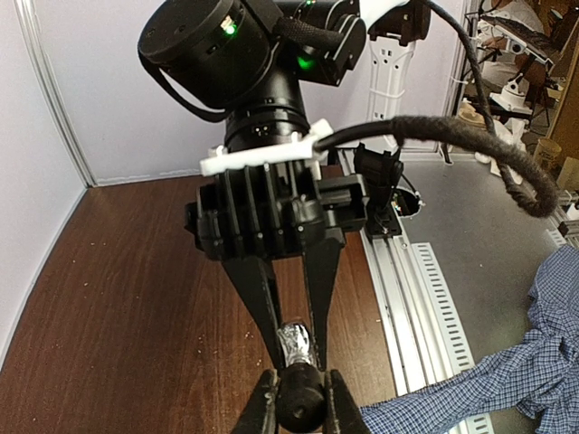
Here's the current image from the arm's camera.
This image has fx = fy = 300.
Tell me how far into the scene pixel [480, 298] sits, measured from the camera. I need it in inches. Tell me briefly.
I'd estimate 17.5 inches.
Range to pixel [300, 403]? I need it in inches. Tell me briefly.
It's 2.8 inches away.
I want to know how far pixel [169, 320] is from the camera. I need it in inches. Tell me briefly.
Roughly 17.6 inches from the viewpoint.
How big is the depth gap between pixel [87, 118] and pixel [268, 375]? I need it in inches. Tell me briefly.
My estimate is 21.9 inches.
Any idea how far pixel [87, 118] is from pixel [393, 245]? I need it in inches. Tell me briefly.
Looks like 31.8 inches.
